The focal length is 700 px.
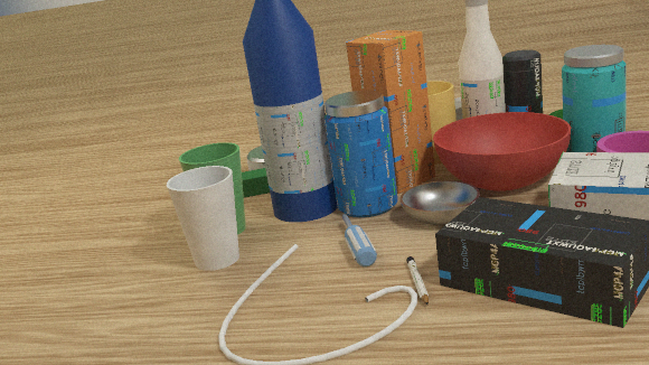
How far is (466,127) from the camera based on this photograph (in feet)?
3.245

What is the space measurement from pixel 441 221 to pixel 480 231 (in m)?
0.138

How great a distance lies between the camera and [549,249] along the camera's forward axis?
0.626m

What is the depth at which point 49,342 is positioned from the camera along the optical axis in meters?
0.709

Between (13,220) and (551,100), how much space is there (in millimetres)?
913

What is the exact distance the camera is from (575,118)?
911mm

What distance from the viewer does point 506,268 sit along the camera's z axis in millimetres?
651

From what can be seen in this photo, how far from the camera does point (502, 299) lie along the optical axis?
666mm

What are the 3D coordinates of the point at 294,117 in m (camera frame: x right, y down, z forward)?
(-0.036, -0.080, 0.852)

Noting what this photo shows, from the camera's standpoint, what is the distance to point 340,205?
0.896m

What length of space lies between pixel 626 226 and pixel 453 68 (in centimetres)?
96.4

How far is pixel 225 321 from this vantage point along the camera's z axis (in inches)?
27.07

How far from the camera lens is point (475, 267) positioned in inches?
26.46

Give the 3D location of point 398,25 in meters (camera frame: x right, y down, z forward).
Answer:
(0.234, -0.496, 2.223)

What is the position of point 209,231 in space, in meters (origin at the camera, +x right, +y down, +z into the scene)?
(-0.129, 0.055, 0.785)
